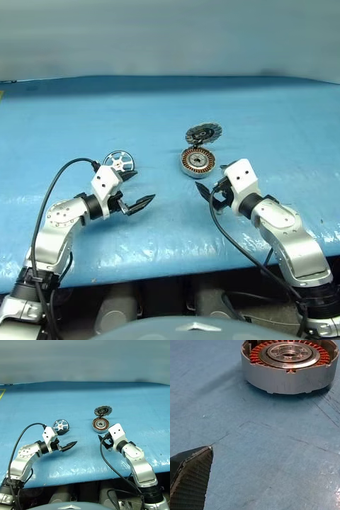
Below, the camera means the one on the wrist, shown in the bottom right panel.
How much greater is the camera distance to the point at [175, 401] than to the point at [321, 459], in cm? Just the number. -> 6.2
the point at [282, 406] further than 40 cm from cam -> no
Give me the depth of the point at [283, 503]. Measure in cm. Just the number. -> 14.8
